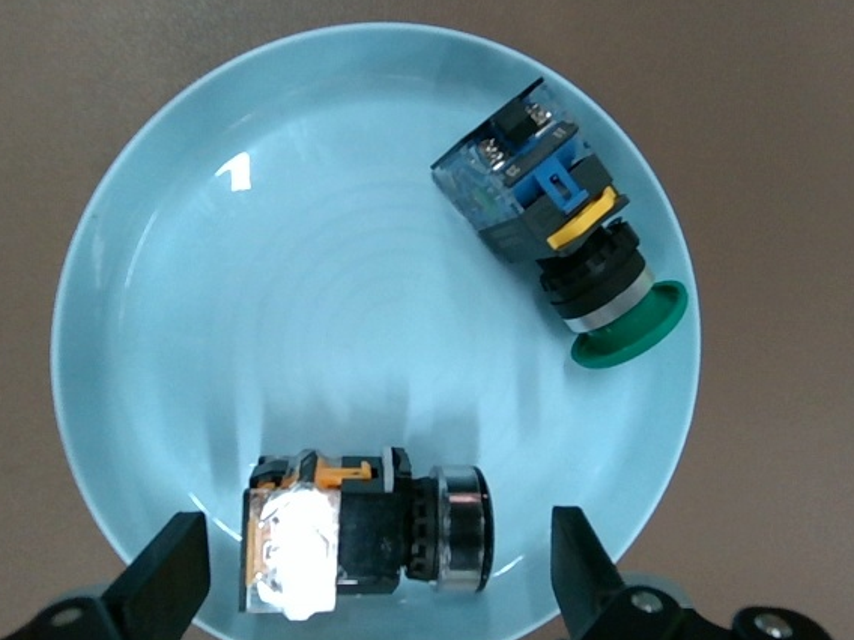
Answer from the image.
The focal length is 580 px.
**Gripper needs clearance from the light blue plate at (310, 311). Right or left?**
right

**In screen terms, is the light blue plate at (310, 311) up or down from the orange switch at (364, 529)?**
up

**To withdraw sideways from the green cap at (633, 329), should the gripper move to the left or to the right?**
left

